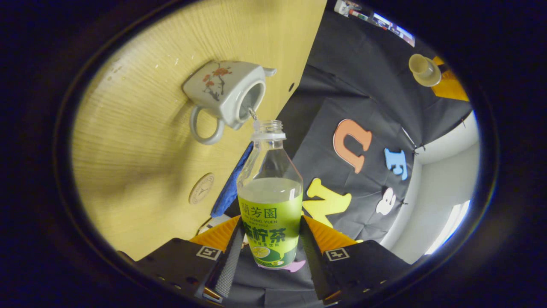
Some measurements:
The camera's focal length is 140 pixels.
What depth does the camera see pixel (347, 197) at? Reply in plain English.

That's 70.9 cm.

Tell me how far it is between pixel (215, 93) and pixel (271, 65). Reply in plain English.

Best guess: 25.5 cm.

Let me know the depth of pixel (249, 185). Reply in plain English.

That's 10.5 cm.

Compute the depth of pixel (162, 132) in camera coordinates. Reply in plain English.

Pixel (162, 132) sits about 11.1 cm away.

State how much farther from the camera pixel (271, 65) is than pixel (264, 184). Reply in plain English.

Looks like 15.4 cm.

